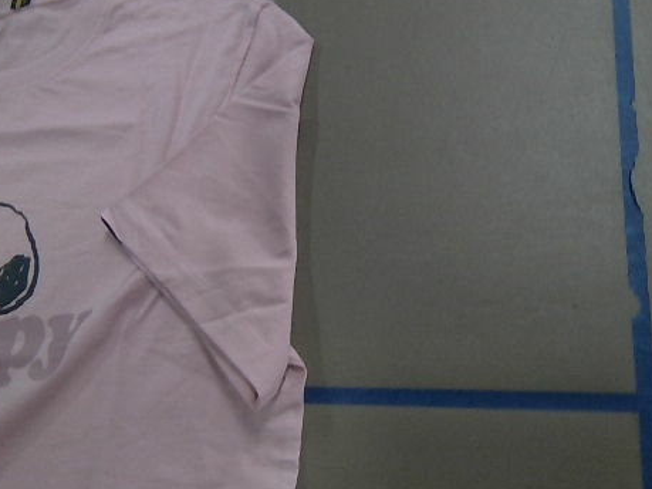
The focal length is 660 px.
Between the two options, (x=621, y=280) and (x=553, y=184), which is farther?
(x=553, y=184)

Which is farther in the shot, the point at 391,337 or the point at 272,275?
the point at 272,275

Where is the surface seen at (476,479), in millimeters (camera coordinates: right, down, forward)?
(78, 122, 331)

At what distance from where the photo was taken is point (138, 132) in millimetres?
454

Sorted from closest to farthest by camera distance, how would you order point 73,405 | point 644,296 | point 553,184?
point 644,296 → point 553,184 → point 73,405

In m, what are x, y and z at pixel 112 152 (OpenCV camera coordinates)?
(-0.142, -0.061, 0.453)

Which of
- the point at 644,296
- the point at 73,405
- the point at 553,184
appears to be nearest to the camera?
the point at 644,296

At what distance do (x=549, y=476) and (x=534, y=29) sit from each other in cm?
26.7

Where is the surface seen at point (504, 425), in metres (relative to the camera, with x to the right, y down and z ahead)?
(0.094, 0.095, 0.337)

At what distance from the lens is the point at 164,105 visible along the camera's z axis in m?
0.456

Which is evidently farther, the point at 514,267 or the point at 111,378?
the point at 111,378

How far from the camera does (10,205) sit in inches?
18.05

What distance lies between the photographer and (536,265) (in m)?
0.360

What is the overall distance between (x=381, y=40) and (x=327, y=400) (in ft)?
0.762

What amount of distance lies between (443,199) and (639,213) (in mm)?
109

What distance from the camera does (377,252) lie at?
0.386 meters

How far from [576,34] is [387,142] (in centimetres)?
13.3

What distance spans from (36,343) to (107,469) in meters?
0.095

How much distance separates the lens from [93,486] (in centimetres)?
37.9

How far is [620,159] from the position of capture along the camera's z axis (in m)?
0.368

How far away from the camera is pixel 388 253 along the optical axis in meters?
0.384

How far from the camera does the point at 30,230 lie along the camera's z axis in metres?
0.448

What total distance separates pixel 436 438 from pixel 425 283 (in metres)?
0.086
